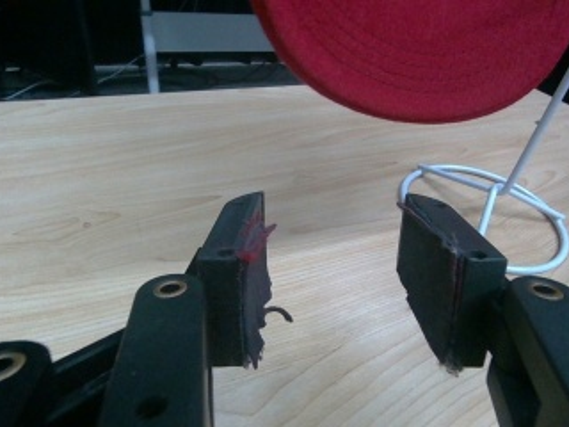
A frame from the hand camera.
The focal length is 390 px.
Query: which is nearer, the spot at pixel (x=285, y=354) or the spot at pixel (x=313, y=214)
Result: Checking the spot at pixel (x=285, y=354) against the spot at pixel (x=313, y=214), the one with less depth is the spot at pixel (x=285, y=354).
Query: For the spot at pixel (x=146, y=235) and the spot at pixel (x=370, y=27), whose distance to the camera is larger?
Result: Measured from the camera, the farther of the spot at pixel (x=146, y=235) and the spot at pixel (x=370, y=27) is the spot at pixel (x=146, y=235).
Query: Between the spot at pixel (x=114, y=317) and the spot at pixel (x=306, y=24), what's closest to the camera?
Result: From the camera's viewpoint, the closer of the spot at pixel (x=114, y=317) and the spot at pixel (x=306, y=24) is the spot at pixel (x=306, y=24).
